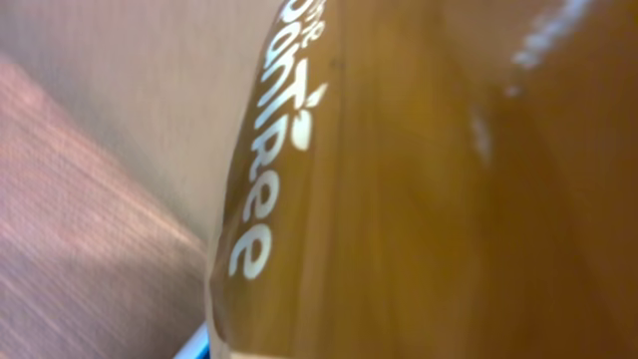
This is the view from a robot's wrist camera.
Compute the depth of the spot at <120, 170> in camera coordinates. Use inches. 11.1 in
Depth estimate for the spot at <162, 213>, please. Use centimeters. 27.8 cm
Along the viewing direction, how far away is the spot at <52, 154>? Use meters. 0.251 m
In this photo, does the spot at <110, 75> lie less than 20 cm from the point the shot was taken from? no
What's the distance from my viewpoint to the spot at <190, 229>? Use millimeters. 284 mm
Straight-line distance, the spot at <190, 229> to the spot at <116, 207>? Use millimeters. 61 mm
